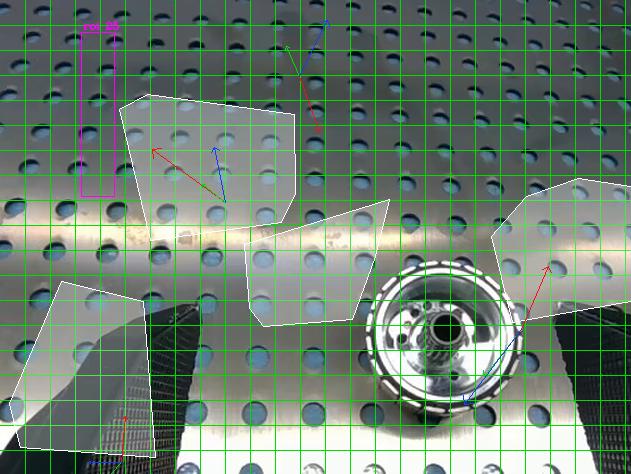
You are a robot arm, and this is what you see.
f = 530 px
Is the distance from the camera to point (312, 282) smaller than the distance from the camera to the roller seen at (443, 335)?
No

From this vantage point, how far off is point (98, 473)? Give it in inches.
Roughly 2.4 in

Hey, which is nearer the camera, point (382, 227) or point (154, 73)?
Point (382, 227)

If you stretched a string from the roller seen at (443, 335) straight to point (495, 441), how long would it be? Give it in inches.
Roughly 1.6 in

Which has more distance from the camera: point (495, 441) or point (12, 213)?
Point (12, 213)

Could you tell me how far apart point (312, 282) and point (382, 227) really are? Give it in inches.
Roughly 1.4 in

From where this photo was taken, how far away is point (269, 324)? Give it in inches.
Roughly 6.5 in

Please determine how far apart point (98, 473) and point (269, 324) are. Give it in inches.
Roughly 4.2 in

